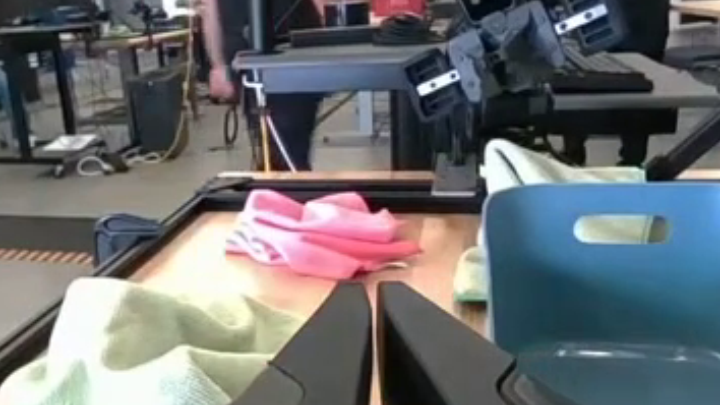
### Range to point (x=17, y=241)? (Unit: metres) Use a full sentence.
The z-distance from the camera to point (x=17, y=241) is 3.20 m.

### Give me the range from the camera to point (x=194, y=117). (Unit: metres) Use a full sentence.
From where the picture was taken, point (x=194, y=117) is about 5.43 m away.

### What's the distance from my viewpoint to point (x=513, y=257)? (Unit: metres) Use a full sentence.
Point (x=513, y=257) has a depth from the camera of 0.46 m.

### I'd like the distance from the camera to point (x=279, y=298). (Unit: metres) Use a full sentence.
In camera coordinates, point (x=279, y=298) has a depth of 0.57 m.

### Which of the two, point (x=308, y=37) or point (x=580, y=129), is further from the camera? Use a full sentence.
Checking point (x=308, y=37) against point (x=580, y=129), the farther from the camera turns out to be point (x=308, y=37).

